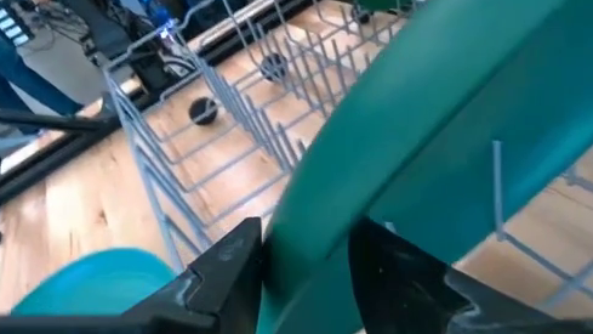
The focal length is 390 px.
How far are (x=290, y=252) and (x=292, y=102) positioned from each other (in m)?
0.48

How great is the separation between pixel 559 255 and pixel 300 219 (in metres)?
0.29

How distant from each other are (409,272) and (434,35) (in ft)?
0.14

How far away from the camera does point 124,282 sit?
39.5 cm

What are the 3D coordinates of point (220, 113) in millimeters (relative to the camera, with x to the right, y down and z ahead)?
(-119, -83, 603)

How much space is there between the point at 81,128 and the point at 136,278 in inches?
15.26

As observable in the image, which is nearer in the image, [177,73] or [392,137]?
[392,137]

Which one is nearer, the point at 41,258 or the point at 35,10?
the point at 41,258

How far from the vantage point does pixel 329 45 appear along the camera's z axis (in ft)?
2.07

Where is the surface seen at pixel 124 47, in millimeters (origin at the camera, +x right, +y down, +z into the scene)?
(-278, -192, 615)

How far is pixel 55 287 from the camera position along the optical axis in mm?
390

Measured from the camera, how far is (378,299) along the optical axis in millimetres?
88

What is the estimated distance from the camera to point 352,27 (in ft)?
2.11

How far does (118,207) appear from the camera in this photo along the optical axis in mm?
526

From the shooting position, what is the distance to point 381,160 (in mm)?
75

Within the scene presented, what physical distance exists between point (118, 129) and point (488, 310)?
0.72 metres

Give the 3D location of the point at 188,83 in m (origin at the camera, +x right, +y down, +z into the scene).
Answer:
(-0.200, -0.155, 0.714)

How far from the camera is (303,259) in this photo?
0.285ft

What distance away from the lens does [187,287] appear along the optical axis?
0.07 metres

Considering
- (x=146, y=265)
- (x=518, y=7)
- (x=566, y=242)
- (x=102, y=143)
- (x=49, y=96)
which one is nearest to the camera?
(x=518, y=7)

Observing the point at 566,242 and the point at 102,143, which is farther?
the point at 102,143

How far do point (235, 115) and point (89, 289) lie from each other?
283 mm

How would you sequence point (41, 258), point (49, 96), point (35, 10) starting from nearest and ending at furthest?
point (41, 258) → point (35, 10) → point (49, 96)
